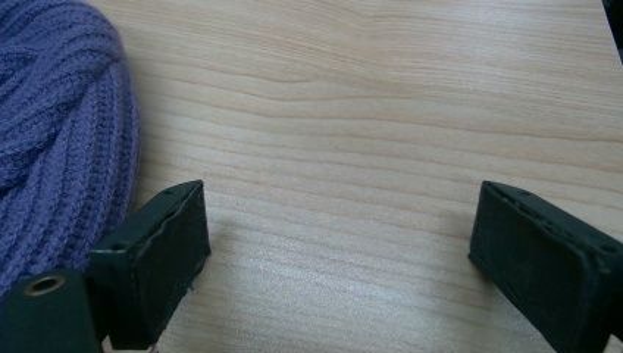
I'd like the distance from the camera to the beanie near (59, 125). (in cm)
9.4 cm
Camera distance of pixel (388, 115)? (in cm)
12.4 cm
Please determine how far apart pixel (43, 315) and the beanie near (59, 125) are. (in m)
0.067 m
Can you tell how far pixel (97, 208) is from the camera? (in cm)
8.9 cm
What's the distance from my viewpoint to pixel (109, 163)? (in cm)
9.4 cm
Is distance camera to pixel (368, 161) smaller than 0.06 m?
no
